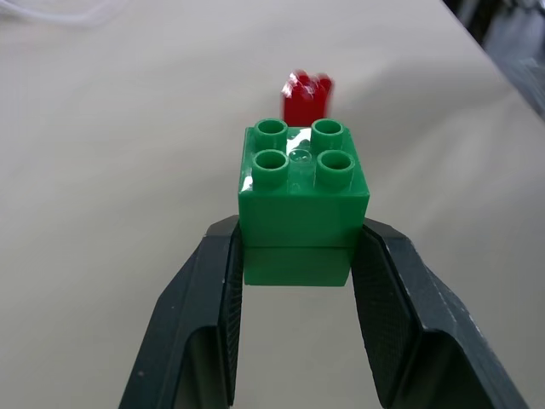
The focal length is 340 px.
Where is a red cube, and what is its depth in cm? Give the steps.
Location: (305, 94)
Endpoints: (282, 98), (329, 98)
Span in the image = 329 - 282 = 47 px
True span ≈ 3.4 cm
Depth = focal length · true span / span in the image = 340 · 3.4 / 47 = 24.6 cm
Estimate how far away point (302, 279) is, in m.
0.100
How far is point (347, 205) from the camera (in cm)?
8.3
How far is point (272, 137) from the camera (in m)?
0.092
